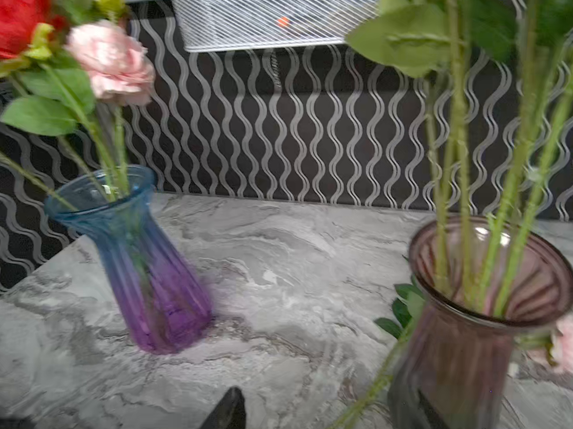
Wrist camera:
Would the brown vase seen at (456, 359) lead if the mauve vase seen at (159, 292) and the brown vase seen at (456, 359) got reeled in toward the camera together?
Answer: Yes.
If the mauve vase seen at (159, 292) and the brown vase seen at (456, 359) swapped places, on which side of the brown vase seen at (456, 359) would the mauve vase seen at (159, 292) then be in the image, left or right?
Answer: Right.
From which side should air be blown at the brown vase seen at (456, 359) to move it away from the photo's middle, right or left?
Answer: Left.
